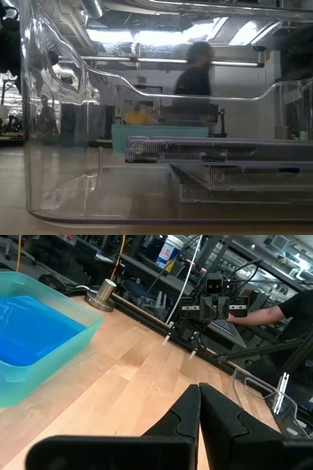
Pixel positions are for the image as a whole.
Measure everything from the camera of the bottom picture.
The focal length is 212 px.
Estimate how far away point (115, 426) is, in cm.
30.6
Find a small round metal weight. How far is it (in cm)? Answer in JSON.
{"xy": [101, 294], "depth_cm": 67.6}
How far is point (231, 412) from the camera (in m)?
0.071
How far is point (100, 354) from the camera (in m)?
0.447
